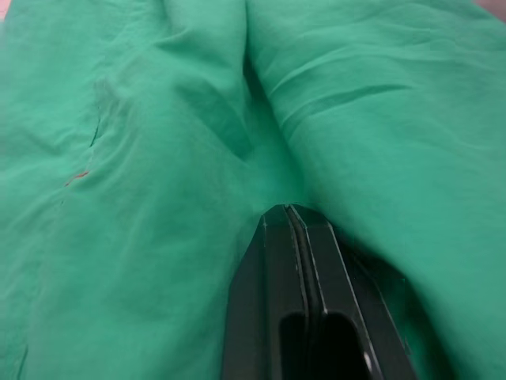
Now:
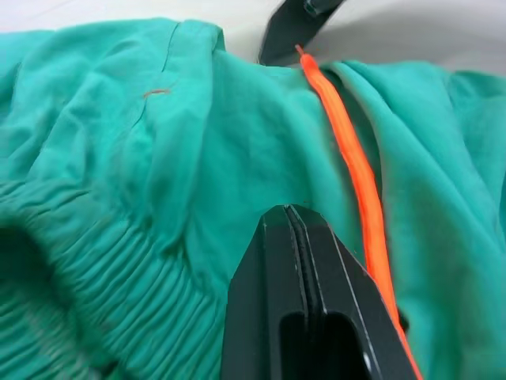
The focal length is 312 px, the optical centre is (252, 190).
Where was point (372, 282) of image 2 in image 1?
on the gripper
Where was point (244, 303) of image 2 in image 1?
on the gripper
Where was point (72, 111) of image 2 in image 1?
out of view
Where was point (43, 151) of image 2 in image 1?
out of view
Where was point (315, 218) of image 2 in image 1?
on the gripper
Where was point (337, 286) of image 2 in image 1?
on the gripper
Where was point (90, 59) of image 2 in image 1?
out of view
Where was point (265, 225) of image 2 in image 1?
on the gripper
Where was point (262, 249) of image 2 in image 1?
on the gripper
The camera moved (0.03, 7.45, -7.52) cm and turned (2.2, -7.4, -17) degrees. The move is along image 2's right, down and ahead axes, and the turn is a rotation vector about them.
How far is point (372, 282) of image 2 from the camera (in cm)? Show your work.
Same point in image 1: it moves with the camera, so can't triangulate
Depth ≈ 6.3 cm
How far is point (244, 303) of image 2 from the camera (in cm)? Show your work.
Same point in image 1: it moves with the camera, so can't triangulate
Depth ≈ 5.9 cm
